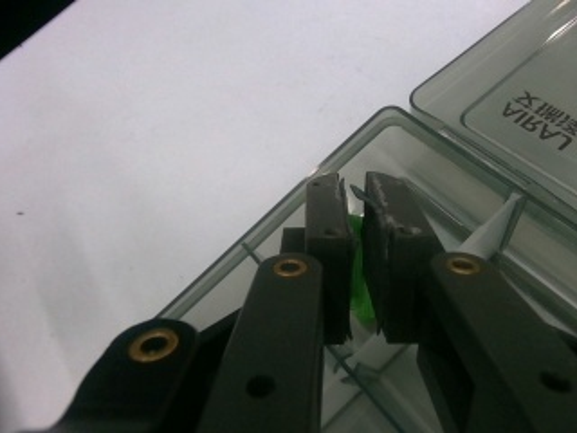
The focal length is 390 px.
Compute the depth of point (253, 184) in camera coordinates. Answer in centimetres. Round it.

The depth is 18 centimetres.

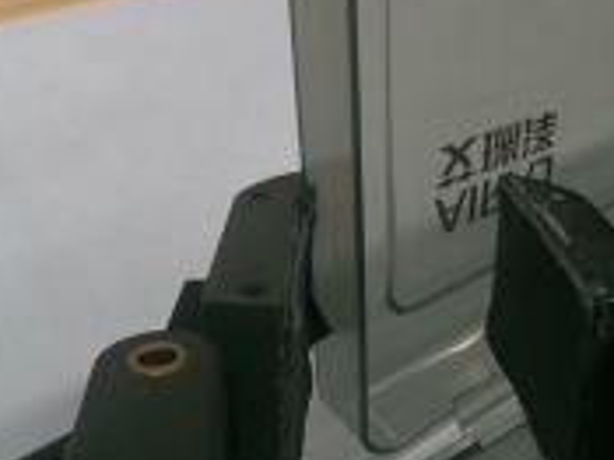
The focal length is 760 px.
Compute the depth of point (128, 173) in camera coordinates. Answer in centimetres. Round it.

The depth is 18 centimetres.

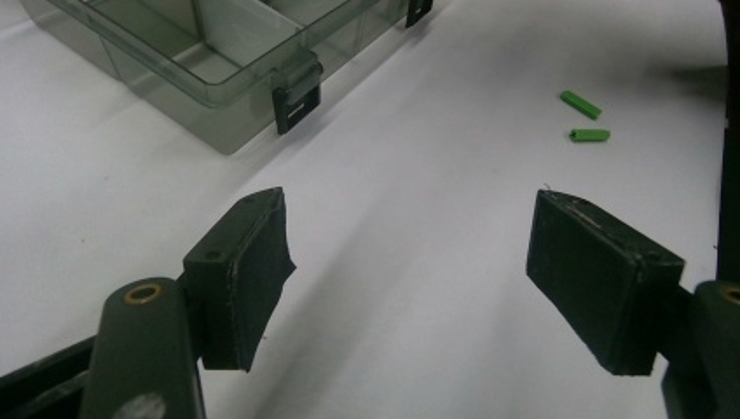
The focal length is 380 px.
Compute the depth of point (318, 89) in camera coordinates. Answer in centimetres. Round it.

The depth is 17 centimetres.

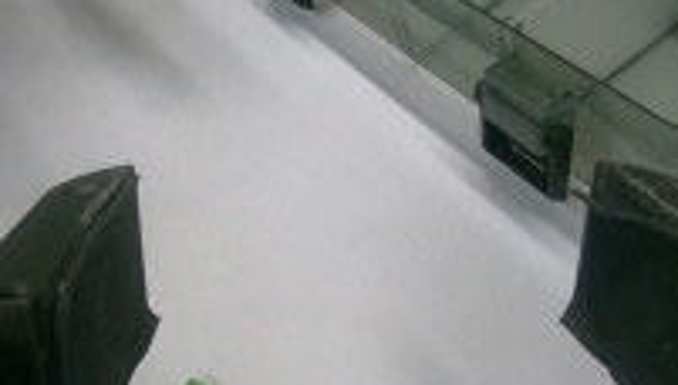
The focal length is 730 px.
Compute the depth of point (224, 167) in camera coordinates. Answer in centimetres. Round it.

The depth is 23 centimetres.

